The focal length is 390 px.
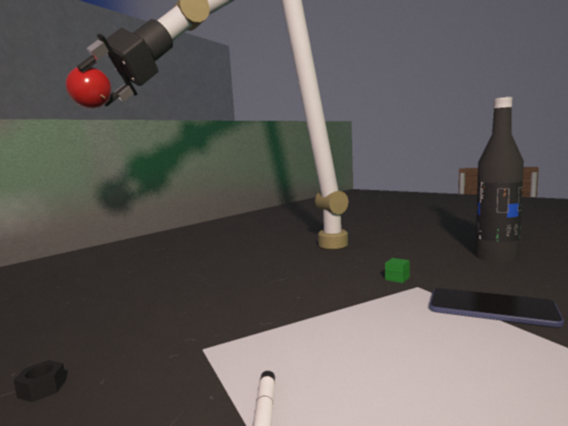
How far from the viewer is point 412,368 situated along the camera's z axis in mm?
407

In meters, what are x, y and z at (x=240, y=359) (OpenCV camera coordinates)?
(-0.049, 0.169, 0.446)

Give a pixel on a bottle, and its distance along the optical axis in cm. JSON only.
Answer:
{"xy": [500, 191], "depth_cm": 69.6}

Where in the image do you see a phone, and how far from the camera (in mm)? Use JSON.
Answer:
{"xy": [497, 307], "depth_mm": 516}

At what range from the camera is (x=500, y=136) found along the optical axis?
698mm

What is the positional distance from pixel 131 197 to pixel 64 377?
74.4 centimetres

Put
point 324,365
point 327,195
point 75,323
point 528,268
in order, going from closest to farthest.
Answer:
point 324,365, point 75,323, point 528,268, point 327,195

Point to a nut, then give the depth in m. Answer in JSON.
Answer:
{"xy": [42, 383], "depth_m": 0.399}

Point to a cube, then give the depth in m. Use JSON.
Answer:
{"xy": [397, 270], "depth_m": 0.650}

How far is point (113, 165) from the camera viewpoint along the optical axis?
1065 millimetres

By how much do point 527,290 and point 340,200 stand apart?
1.303ft

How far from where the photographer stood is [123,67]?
2.106 ft

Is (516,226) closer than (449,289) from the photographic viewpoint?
No

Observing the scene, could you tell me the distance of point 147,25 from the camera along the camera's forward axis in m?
0.647

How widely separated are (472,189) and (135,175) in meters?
2.021

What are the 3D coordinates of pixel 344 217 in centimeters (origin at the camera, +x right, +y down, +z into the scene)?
(19.3, 1.6, 121.9)

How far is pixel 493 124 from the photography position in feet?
2.322

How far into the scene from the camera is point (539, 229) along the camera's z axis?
0.938 metres

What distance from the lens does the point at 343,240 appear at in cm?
87.0

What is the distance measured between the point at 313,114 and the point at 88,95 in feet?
1.375

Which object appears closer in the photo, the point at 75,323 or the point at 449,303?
the point at 449,303
